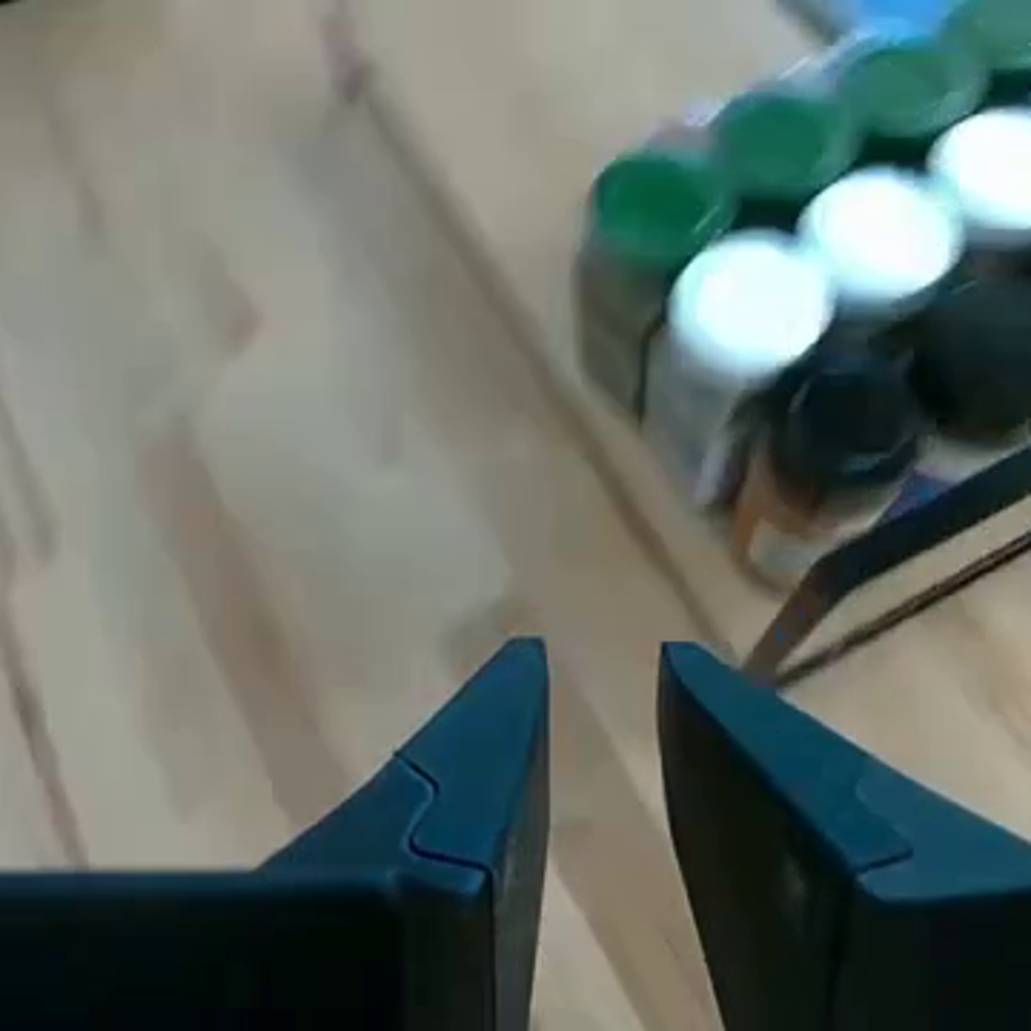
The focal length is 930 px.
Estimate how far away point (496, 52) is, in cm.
46.4
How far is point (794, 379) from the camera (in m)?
0.265
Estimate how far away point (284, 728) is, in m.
0.392
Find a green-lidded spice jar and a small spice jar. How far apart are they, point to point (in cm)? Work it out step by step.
Green-lidded spice jar: pixel (912, 84), depth: about 29.7 cm
Small spice jar: pixel (751, 290), depth: about 27.3 cm
Difference across the image: about 9.3 cm
Depth difference = 29.7 - 27.3 = 2.4 cm
Total distance = sqrt(difference across the image^2 + depth difference^2) = sqrt(9.3^2 + 2.4^2) = 9.6 cm
